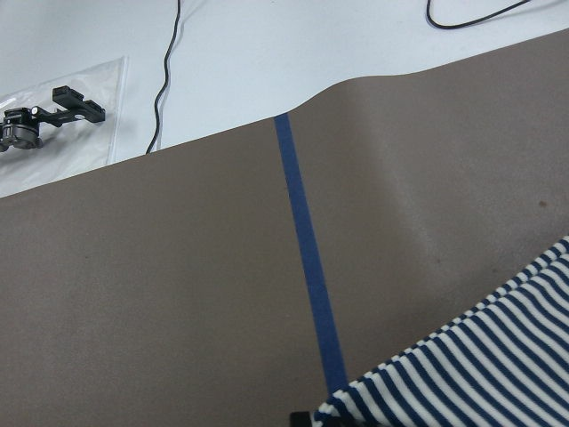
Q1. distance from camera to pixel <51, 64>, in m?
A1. It's about 0.613 m away.

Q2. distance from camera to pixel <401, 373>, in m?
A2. It's about 0.167 m away.

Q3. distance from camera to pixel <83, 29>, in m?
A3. It's about 0.642 m away.

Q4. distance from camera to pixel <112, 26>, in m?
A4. It's about 0.625 m away.

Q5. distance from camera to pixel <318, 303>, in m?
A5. It's about 0.213 m away.

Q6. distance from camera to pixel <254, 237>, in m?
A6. It's about 0.244 m away.

